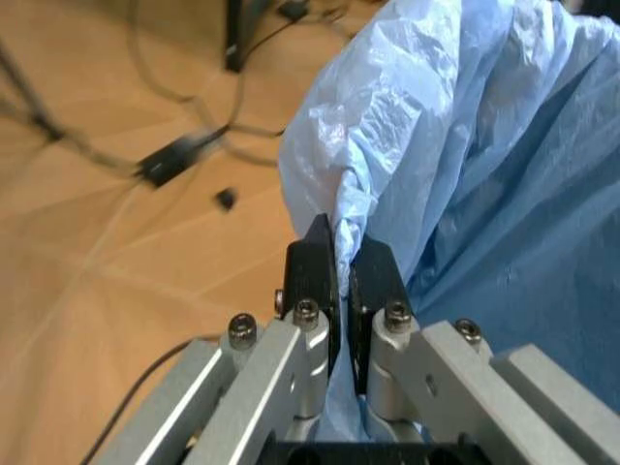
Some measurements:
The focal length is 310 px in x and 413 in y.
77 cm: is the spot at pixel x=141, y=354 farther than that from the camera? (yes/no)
no
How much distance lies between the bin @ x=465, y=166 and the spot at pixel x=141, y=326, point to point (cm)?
52.2 cm
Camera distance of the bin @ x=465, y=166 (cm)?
16.4 cm
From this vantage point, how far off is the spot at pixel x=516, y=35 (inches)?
5.3 in
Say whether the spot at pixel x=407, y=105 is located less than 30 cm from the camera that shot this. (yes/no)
yes
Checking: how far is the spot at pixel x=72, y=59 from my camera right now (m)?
0.884 m
